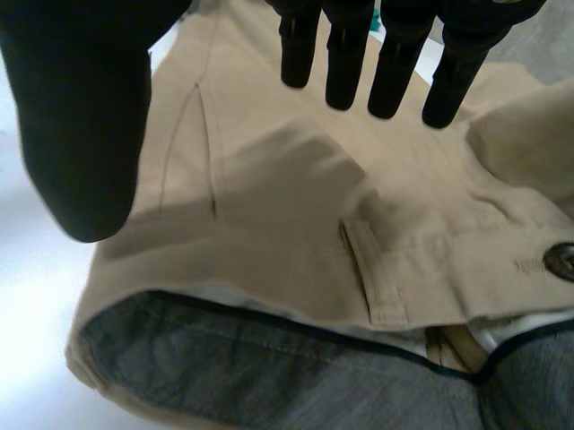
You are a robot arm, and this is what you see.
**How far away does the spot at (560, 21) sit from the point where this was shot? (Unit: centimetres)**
58.7 cm

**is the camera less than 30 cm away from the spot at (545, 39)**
No

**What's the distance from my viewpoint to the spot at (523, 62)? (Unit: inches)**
25.1 in

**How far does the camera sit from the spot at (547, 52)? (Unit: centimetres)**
61.1 cm

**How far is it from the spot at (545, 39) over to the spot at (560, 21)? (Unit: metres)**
0.029 m

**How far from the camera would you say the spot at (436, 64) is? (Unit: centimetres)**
56.1 cm

